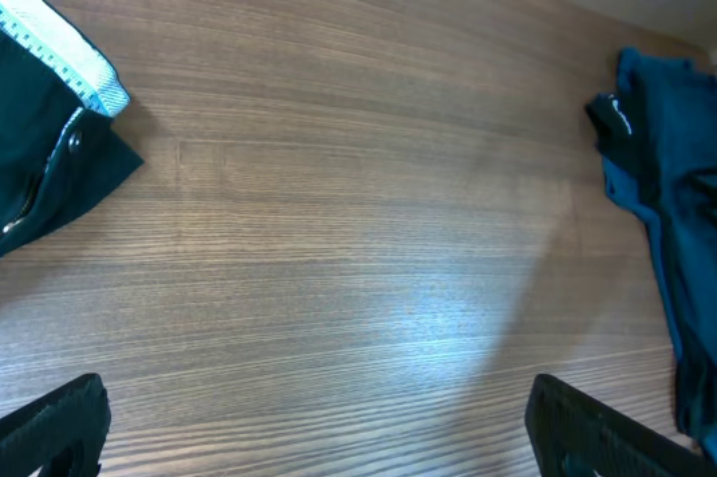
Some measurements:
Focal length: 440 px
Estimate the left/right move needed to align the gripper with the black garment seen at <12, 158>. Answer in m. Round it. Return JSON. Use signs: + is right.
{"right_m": -0.17}

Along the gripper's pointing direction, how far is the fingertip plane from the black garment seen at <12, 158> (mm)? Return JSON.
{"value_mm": 157}

